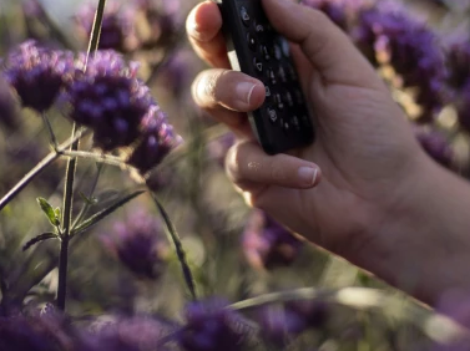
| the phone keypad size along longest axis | 6.3 centimetres |
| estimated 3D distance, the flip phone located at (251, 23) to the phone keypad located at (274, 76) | 2.6 centimetres |
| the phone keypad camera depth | 44.7 centimetres |
